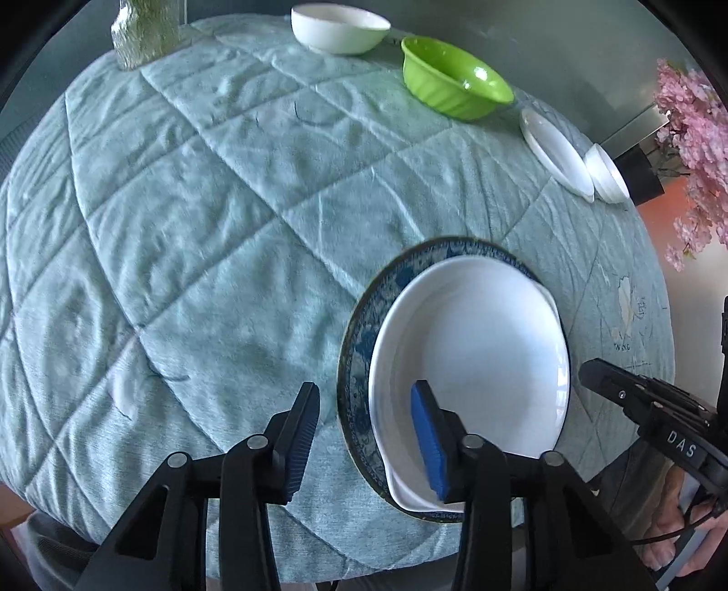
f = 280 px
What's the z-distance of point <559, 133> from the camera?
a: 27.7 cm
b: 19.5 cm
a
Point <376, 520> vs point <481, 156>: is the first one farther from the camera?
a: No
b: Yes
a
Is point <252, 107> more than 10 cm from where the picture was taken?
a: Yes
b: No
a
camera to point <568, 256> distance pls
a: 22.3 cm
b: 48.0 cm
a
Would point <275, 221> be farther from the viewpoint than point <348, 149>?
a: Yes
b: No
b
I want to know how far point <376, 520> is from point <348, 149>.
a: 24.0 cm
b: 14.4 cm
a
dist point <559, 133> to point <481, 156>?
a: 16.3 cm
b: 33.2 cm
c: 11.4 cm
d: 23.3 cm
d
